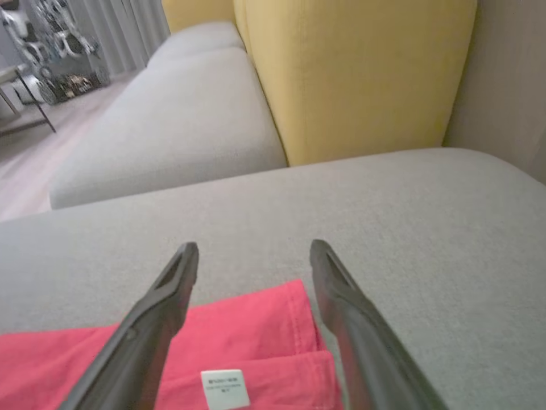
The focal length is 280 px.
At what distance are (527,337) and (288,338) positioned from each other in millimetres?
183

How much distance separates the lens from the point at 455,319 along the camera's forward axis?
0.748 ft

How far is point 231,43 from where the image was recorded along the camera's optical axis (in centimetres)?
156.0

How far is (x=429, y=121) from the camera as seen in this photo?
55.4cm

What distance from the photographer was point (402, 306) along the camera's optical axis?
24.0cm

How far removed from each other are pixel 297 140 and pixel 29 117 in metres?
3.142

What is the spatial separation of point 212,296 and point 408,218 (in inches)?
9.00

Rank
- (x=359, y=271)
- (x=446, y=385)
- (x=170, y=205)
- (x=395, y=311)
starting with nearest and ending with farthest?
(x=446, y=385) → (x=395, y=311) → (x=359, y=271) → (x=170, y=205)

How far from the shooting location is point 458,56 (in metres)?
0.487

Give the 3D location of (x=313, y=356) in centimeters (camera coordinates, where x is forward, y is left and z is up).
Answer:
(18.5, -2.7, -10.3)

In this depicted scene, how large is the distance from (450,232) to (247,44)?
4.925ft

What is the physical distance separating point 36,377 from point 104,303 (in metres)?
0.082

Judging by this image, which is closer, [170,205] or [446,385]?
[446,385]

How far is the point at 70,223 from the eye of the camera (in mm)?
401

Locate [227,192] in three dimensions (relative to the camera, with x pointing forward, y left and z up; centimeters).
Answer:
(41.0, 6.7, 1.8)

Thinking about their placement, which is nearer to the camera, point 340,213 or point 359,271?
point 359,271

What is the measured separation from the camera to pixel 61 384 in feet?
0.658

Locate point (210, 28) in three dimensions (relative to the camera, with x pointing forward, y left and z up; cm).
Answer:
(212.6, 46.3, 129.9)

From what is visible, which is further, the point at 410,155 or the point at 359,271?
the point at 410,155

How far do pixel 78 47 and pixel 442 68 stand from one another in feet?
11.231

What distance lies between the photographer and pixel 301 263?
0.284 metres

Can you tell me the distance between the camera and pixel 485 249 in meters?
0.281

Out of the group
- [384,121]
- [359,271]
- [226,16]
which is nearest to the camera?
[359,271]
